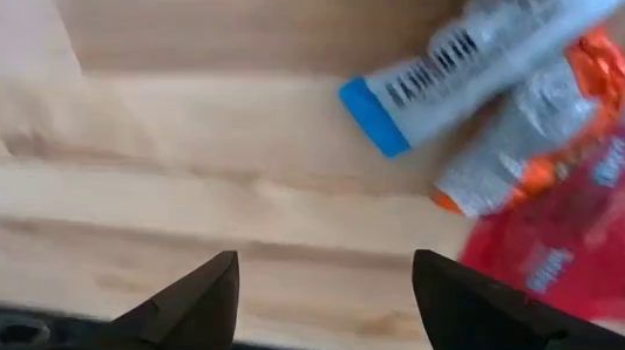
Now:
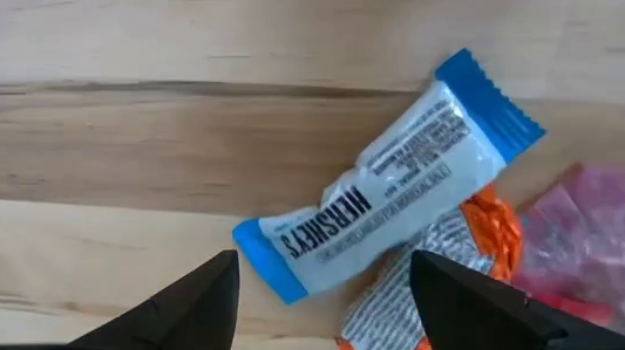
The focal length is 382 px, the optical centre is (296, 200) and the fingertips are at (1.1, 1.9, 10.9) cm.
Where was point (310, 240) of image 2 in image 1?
[417, 90]
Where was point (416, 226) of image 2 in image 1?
[524, 68]
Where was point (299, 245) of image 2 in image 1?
[406, 96]
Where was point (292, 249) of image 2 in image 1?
[397, 102]
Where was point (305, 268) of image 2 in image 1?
[409, 120]
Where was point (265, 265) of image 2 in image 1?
[370, 121]
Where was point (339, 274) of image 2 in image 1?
[443, 122]
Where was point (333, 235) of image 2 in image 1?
[440, 83]
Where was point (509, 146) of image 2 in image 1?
out of view
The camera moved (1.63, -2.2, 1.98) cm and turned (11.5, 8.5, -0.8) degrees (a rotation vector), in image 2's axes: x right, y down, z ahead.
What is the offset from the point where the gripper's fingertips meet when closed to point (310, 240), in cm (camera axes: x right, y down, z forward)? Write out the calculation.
Same point in image 1: (417, 90)
Lens distortion: small
Corrected for the turn = (417, 90) rotated by (-11.5, -8.5, 0.8) degrees = (355, 173)
Shift in y = 173 − 240 = -67 px
Pixels from centre = 173 − 200 = -27 px
Depth = (focal length × move down − pixels from centre × move ahead) ÷ shift = (382 × (-2.2) − (-27) × 1.98) ÷ (-67) = (-840.4 − (-53.46)) ÷ (-67) = -786.94 ÷ (-67) = 11.7 cm
Right of the camera = (x − centre x) × depth ÷ focal length = (310 − 296) × 11.7 ÷ 382 = 0.4 cm
Down from the camera = (y − centre y) × depth ÷ focal length = (240 − 200) × 11.7 ÷ 382 = 1.2 cm
From the fingertips = (right, down, depth) − fingertips = (0.4, 1.2, 11.7) − (1.1, 1.9, 10.9) = (-0.7, -0.7, 0.8) cm
Between the fingers? maybe
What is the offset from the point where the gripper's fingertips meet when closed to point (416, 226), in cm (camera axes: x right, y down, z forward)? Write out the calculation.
Same point in image 1: (524, 68)
Lens distortion: small
Corrected for the turn = (524, 68) rotated by (-11.5, -8.5, 0.8) degrees = (446, 158)
Shift in y = 158 − 226 = -68 px
Pixels from centre = 158 − 200 = -42 px
Depth = (focal length × move down − pixels from centre × move ahead) ÷ shift = (382 × (-2.2) − (-42) × 1.98) ÷ (-68) = (-840.4 − (-83.16)) ÷ (-68) = -757.24 ÷ (-68) = 11.1 cm
Right of the camera = (x − centre x) × depth ÷ focal length = (416 − 296) × 11.1 ÷ 382 = 3.5 cm
Down from the camera = (y − centre y) × depth ÷ focal length = (226 − 200) × 11.1 ÷ 382 = 0.8 cm
From the fingertips = (right, down, depth) − fingertips = (3.5, 0.8, 11.1) − (1.1, 1.9, 10.9) = (2.4, -1.1, 0.2) cm
Between the fingers? maybe
